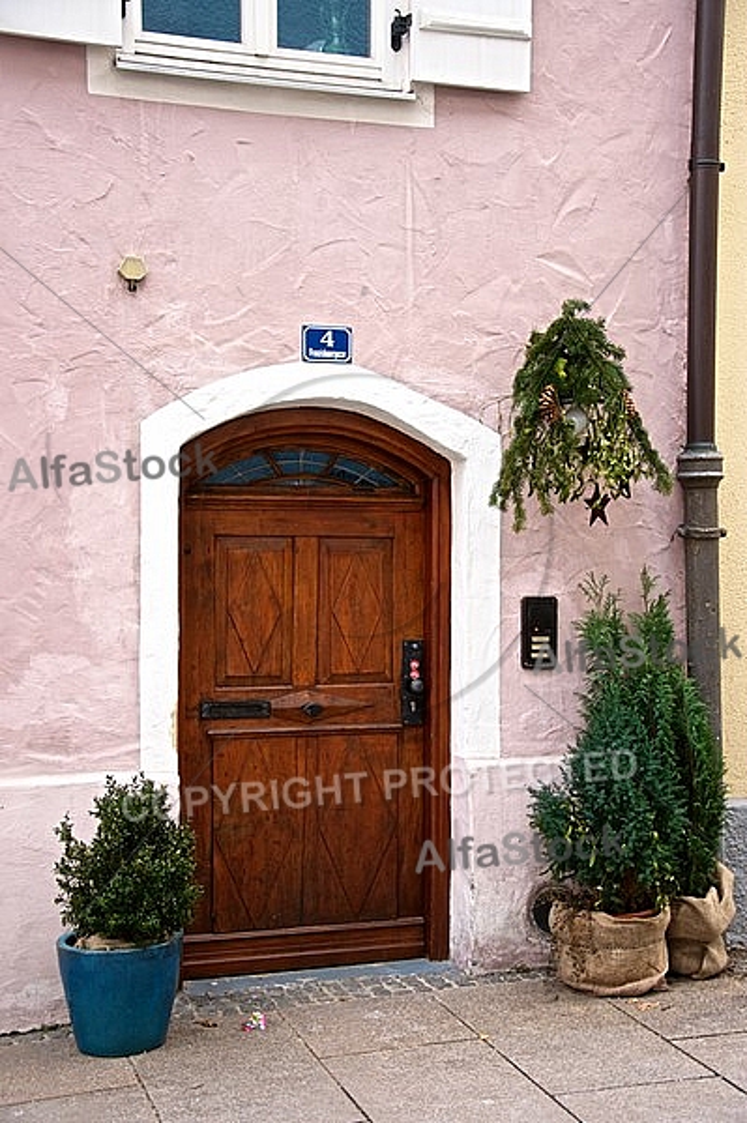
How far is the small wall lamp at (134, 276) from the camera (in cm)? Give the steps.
Opposite edges: (132, 255), (132, 293)
Actual size ~ 14.3 cm
Size in the image = 293 - 255 = 38 px
Focal length ~ 1520 px
Distance from the camera = focal length * actual size / size in the image = 1520 * 14.3 / 38 = 572.0 cm
